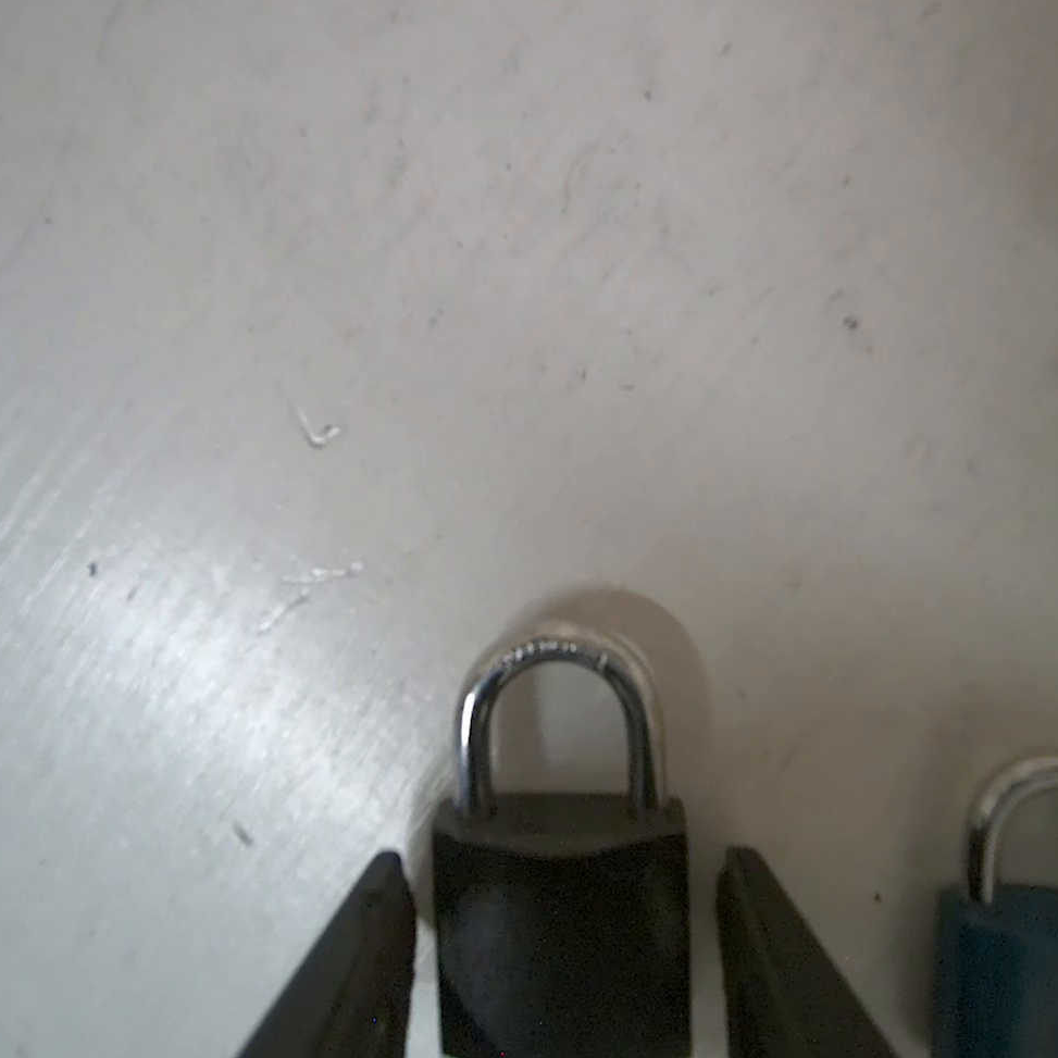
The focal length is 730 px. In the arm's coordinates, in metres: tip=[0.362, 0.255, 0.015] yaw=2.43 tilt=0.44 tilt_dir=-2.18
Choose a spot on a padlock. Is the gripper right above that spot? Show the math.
Padlock: at (559, 871)
Where the gripper would land: (559, 892)
Offset right in the image ~ 0.001 m
Offset up in the image ~ 0.006 m
Image right, in the arm's axes = (cos(yaw), sin(yaw)) = (cos(2.43), sin(2.43)) = (-0.757, 0.653)
Image up, in the arm's axes = (-sin(yaw), cos(yaw)) = (-0.653, -0.757)
Move = offset right * image right + offset up * image up = 0.001 * (-0.757, 0.653) + 0.006 * (-0.653, -0.757) = (-0.005, -0.004) m
Goal = tip + move = (0.362, 0.255) + (-0.005, -0.004) = (0.357, 0.251) m
Length of the move = sqrt((-0.005)**2 + (-0.004)**2) = 0.006 m
Lined up (within 0.02 m)? 0.006 < 0.02, so yes
